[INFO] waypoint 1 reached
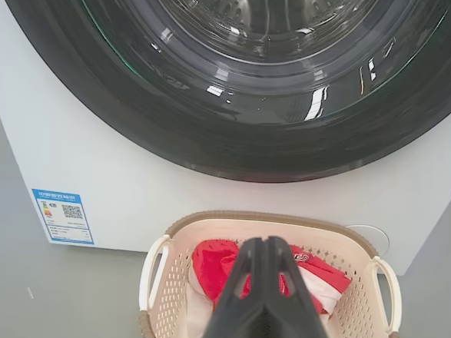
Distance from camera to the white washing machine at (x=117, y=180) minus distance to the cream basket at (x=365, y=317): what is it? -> The gap is 7.2 centimeters.
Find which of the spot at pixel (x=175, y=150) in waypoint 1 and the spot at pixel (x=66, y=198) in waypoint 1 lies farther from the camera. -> The spot at pixel (x=66, y=198) in waypoint 1 is the farther one.
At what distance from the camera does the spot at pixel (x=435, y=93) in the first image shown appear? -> It's roughly 37.9 centimeters from the lens.
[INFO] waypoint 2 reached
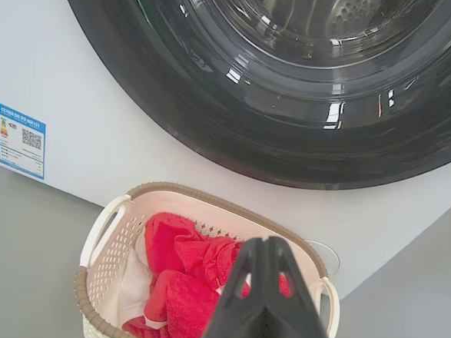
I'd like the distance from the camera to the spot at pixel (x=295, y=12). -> Estimated at 42.5 centimeters.
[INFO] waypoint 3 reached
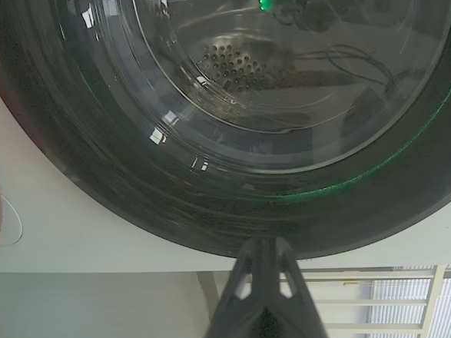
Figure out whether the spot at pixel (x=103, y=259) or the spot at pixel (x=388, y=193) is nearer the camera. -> The spot at pixel (x=388, y=193), I think.
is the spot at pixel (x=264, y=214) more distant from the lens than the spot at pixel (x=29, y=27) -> Yes
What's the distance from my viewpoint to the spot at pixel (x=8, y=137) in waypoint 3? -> Approximately 41.6 centimeters.
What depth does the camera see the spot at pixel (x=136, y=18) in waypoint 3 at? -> I'd say 38.8 centimeters.
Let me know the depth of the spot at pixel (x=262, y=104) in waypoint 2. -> The depth is 42.7 centimeters.
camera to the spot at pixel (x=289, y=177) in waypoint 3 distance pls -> It's about 41.4 centimeters away.
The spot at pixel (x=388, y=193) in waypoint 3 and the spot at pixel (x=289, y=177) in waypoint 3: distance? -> It's about 10.8 centimeters.
